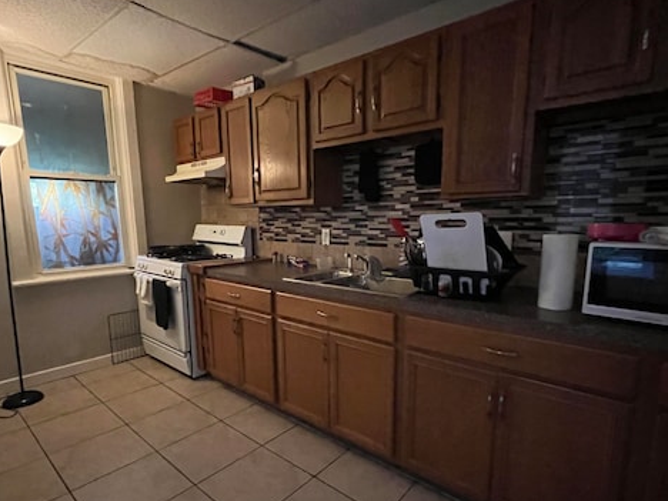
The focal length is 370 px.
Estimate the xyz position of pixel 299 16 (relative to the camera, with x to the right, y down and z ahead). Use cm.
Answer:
(-20, -133, 224)

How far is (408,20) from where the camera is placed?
224 centimetres

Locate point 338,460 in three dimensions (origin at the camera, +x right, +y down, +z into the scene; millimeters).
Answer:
(27, 1103, 1851)

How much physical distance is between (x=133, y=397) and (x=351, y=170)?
219cm

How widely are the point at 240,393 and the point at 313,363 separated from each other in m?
0.90

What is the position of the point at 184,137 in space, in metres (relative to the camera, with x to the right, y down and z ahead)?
(-1.29, -0.96, 3.31)

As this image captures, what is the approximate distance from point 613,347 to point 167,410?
7.98ft

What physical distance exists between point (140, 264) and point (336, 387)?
2.05 m

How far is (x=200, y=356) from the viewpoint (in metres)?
2.77

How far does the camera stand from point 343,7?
2149mm

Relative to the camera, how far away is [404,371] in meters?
1.63

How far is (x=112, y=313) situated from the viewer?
10.3 ft

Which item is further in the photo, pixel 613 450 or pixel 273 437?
pixel 273 437

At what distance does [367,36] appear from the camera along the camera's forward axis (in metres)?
2.42

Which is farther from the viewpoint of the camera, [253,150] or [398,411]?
[253,150]

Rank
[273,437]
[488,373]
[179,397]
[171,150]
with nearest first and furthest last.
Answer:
1. [488,373]
2. [273,437]
3. [179,397]
4. [171,150]

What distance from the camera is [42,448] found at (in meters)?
1.97

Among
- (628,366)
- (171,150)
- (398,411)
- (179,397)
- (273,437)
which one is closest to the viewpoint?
(628,366)

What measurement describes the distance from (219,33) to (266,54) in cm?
41

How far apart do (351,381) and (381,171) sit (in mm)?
1303

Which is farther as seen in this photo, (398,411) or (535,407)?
(398,411)

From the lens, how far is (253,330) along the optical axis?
2311 mm

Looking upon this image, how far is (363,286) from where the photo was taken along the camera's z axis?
2.26 meters
